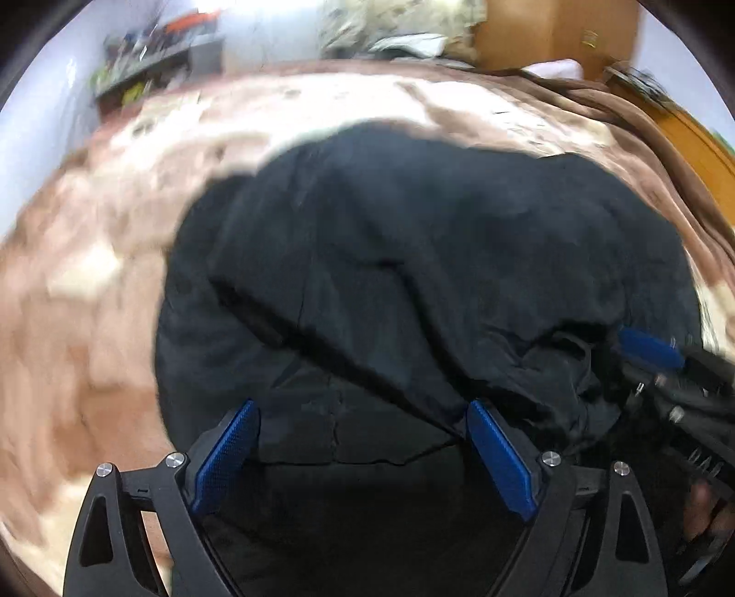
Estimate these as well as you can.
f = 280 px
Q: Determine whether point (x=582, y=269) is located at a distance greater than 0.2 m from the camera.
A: No
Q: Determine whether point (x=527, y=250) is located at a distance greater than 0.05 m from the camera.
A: Yes
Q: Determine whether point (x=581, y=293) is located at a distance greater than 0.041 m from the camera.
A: Yes
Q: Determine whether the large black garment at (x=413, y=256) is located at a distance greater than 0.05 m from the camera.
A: Yes
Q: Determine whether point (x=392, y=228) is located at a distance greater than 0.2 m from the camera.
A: No
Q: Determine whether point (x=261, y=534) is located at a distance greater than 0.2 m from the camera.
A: No
